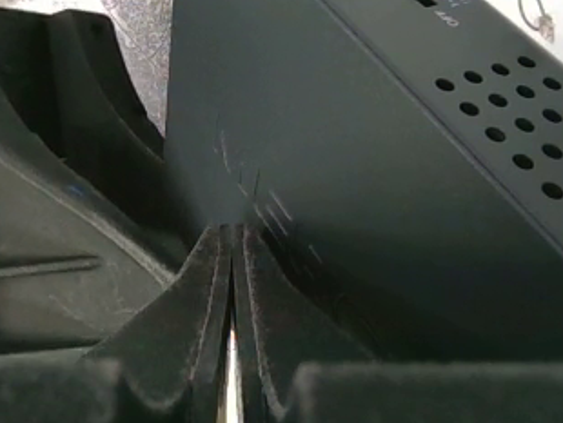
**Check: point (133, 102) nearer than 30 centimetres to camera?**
yes

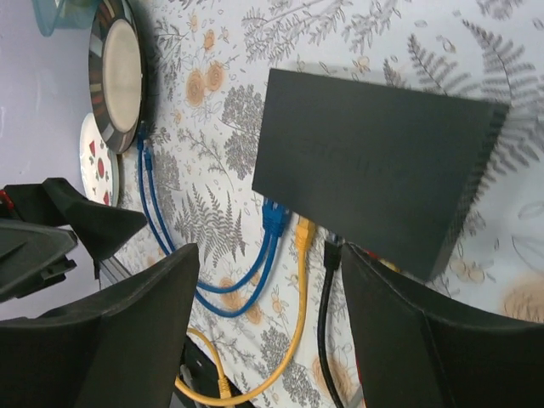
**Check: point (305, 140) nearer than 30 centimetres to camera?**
yes

